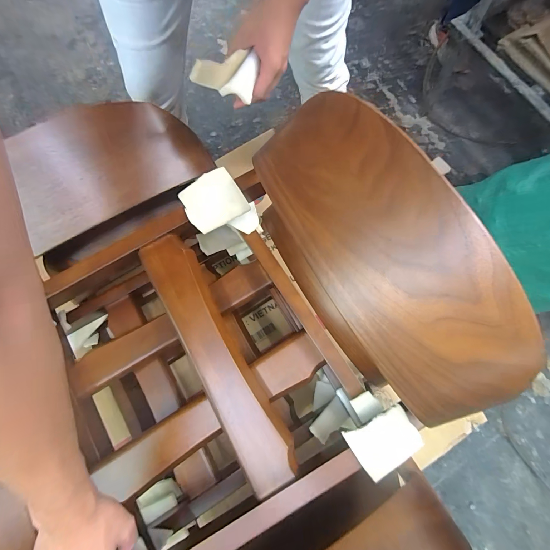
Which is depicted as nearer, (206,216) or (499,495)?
(206,216)

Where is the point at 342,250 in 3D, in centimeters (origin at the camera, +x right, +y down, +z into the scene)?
(7.7, -2.8, 32.4)

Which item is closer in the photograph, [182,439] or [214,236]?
[182,439]

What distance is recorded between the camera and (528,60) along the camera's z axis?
0.799m

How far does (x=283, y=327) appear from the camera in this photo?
855 millimetres

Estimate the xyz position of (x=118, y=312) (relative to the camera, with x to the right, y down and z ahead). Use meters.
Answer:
(-0.366, 0.087, 0.665)

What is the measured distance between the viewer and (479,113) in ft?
3.792

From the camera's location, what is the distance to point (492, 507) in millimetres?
823

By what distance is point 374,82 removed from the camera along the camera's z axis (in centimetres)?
124.6

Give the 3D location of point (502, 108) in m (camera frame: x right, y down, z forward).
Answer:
(0.911, -0.668, 1.139)

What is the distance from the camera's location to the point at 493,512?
819 mm

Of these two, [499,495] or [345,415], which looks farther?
[499,495]

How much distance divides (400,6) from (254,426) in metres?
1.847

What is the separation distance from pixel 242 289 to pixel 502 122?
1306mm

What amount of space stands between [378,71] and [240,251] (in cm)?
109.9

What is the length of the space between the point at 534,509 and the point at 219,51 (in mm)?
2012

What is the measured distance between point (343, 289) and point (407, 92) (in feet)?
4.159

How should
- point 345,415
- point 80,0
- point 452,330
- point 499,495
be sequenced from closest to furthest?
point 452,330 < point 345,415 < point 499,495 < point 80,0

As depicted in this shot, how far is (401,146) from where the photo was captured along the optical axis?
11.36 inches

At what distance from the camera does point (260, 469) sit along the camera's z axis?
429 mm

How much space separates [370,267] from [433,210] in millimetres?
81

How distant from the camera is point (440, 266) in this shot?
277mm

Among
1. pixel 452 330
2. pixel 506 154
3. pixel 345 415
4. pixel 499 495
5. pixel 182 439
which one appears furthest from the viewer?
pixel 506 154
